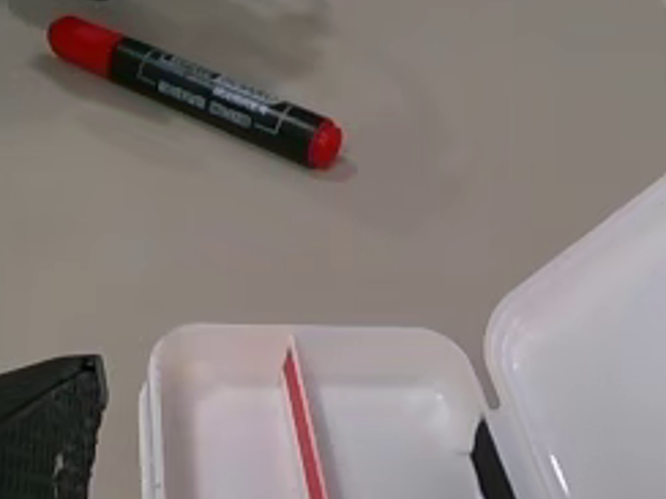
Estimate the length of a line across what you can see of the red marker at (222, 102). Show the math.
Real size ≈ 11.7 cm
Edge pixels: (50, 28), (336, 151)
Size in the image = √((336 - 50)² + (151 - 28)²) = 311 px
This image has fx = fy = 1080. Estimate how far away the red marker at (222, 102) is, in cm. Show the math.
Distance from the camera = focal length × real size / size in the image = 1080 × 11.7 / 311 = 40.6 cm
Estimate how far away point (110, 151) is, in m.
0.372
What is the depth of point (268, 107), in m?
0.373
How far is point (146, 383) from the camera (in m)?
0.279
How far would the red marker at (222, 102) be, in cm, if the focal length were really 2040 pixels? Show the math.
Distance from the camera = focal length × real size / size in the image = 2040 × 11.7 / 311 = 76.7 cm
